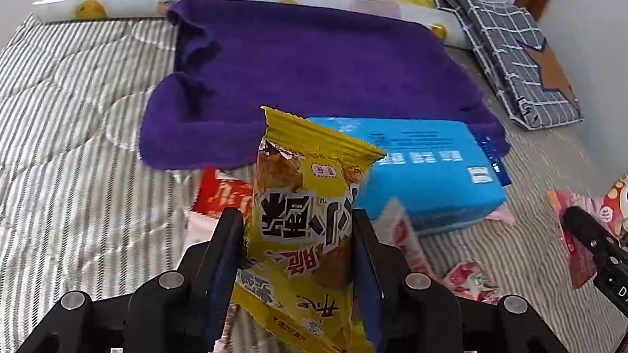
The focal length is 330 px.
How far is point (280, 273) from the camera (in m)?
0.099
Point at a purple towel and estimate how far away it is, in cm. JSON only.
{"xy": [304, 61], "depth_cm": 36.8}
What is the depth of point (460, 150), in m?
0.240
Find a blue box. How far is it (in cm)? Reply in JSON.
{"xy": [437, 168], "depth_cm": 22.2}
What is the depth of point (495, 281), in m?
0.229
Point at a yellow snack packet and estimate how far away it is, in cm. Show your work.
Position in the image: (295, 266)
Endpoints: (245, 228), (350, 247)
Span in the image = sqrt((350 - 245)^2 + (247 - 228)^2) = 107 px
Real span: about 3.3 cm
Distance = focal length * real span / span in the image = 330 * 3.3 / 107 = 10.2 cm
